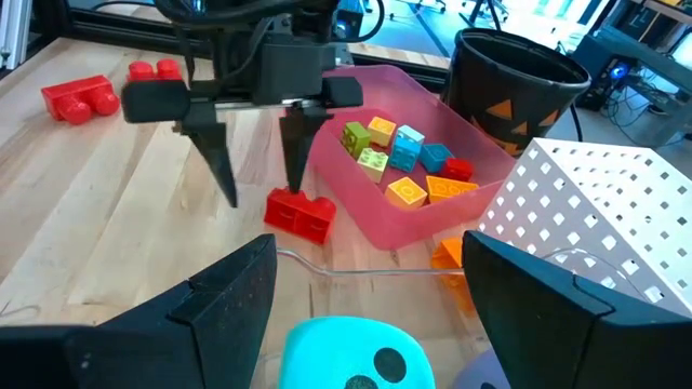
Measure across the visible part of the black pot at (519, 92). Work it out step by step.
Physical size ≈ 16.0 cm
Edges: (456, 40), (557, 119)
Size in pixels = √((557 - 456)² + (119 - 40)²) = 128 px
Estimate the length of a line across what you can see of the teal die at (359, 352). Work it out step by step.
Physical size ≈ 7.5 cm
Edges: (283, 352), (424, 352)
Size in pixels = 424 - 283 = 141 px
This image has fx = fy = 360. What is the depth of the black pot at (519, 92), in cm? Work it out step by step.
Distance from the camera = focal length × physical size / size in pixels = 360 × 16.0 / 128 = 45.0 cm
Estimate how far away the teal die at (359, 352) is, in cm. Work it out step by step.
Distance from the camera = focal length × physical size / size in pixels = 360 × 7.5 / 141 = 19.1 cm
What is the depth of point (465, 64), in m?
0.430
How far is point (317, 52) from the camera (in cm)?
22.9
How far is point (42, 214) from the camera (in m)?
0.296
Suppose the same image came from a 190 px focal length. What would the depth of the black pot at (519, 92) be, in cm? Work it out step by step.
Distance from the camera = focal length × physical size / size in pixels = 190 × 16.0 / 128 = 23.8 cm
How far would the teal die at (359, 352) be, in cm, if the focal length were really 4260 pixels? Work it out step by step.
Distance from the camera = focal length × physical size / size in pixels = 4260 × 7.5 / 141 = 226.6 cm
